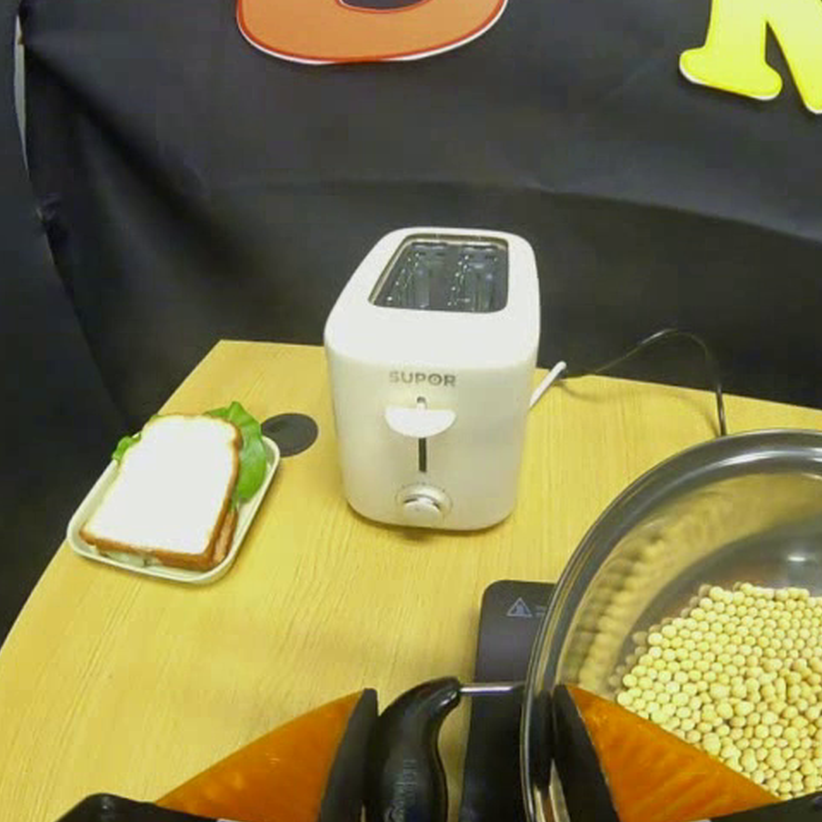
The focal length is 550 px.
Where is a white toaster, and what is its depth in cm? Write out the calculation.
Location: (433, 374)
Opposite edges: (328, 373), (535, 385)
Size in the image = √((535 - 328)² + (385 - 373)²) = 207 px
Real size ≈ 11.0 cm
Distance from the camera = focal length · real size / size in the image = 550 · 11.0 / 207 = 29.2 cm
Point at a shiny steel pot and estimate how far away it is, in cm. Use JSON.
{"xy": [812, 646], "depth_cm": 20.5}
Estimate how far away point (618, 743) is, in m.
0.11
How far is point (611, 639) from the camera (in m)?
0.20
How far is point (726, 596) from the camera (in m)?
0.23
